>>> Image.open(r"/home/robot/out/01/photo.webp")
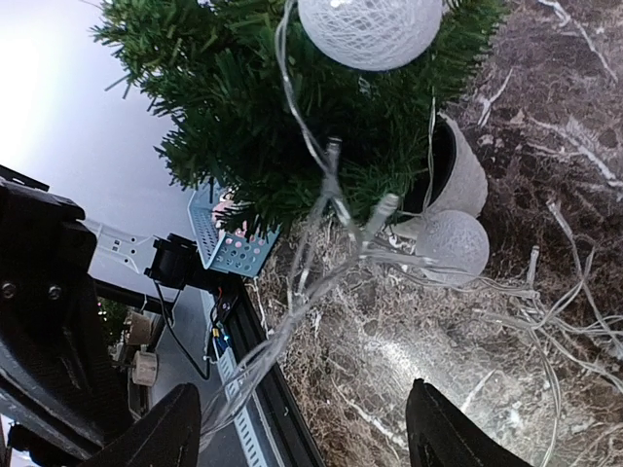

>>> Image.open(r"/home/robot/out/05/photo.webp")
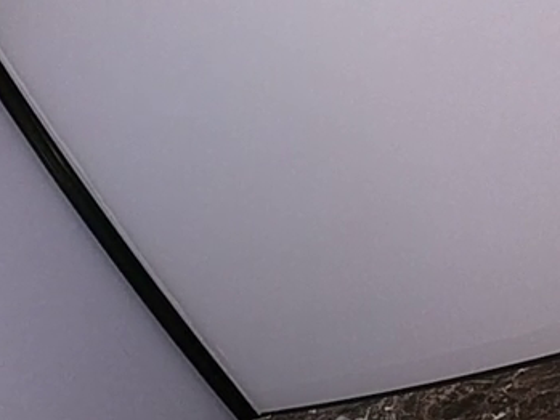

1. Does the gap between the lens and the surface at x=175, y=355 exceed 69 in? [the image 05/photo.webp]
No
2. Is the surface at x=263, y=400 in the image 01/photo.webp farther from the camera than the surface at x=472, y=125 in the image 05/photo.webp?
No
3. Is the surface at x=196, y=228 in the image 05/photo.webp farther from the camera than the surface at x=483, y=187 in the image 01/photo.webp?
Yes
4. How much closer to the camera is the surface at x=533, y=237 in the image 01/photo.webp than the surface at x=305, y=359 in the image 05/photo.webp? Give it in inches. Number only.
29.1
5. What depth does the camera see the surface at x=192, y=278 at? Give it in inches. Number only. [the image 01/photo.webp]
21.5
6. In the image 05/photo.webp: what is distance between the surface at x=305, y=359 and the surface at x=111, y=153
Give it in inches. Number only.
19.4
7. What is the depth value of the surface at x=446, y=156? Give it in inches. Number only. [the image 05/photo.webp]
26.4
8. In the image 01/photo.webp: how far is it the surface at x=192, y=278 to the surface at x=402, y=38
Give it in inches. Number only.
20.5
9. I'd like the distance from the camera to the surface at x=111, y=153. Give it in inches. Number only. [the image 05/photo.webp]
35.8
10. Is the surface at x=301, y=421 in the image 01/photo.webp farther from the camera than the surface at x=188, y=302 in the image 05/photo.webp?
No
